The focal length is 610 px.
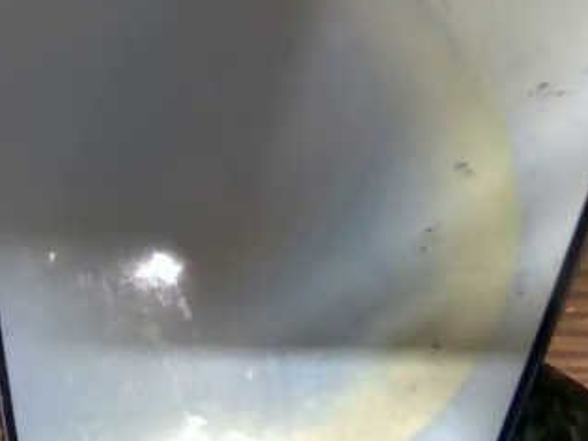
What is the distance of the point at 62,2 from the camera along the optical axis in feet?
0.19

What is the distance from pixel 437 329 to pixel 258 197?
32 millimetres

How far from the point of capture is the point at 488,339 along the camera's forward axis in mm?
88

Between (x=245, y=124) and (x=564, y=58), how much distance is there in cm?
3.6

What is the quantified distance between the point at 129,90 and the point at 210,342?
36mm

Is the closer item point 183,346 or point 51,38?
point 51,38

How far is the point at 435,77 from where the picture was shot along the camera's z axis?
68mm

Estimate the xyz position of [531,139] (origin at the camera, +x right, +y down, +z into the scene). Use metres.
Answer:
(0.027, -0.010, 0.074)

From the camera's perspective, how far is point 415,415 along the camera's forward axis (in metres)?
0.09

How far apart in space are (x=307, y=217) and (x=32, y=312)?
3.7 cm

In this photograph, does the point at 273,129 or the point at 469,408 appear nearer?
the point at 273,129

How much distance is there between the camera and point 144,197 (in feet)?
0.23

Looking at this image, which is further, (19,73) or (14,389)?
(14,389)

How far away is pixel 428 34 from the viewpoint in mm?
66

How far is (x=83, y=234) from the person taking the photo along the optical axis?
71 mm

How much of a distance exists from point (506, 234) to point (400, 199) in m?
0.01

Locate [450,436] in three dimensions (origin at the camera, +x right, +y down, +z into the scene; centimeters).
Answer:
(2.3, 3.2, 9.6)

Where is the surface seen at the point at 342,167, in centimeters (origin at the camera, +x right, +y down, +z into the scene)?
(0.5, -0.6, 7.2)

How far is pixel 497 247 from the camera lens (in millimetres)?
81

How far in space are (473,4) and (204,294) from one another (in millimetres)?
46

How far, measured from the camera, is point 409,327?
8.5 centimetres
